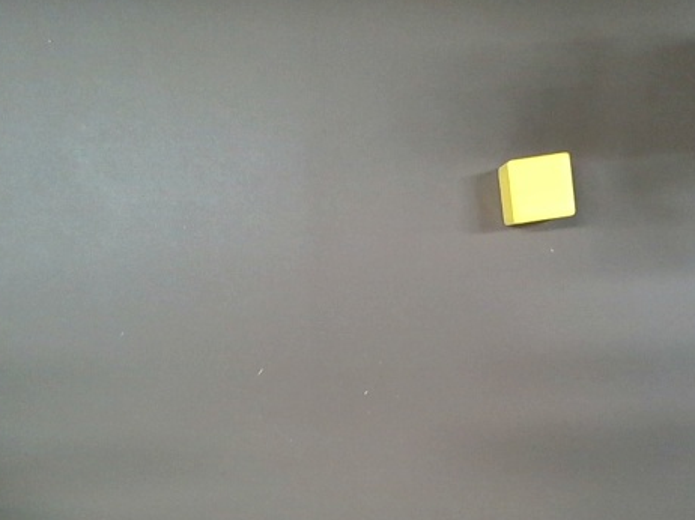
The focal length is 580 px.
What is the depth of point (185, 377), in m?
0.54
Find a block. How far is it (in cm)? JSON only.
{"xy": [536, 188], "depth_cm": 46.0}
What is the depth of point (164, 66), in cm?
49.8
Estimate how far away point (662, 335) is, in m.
0.53
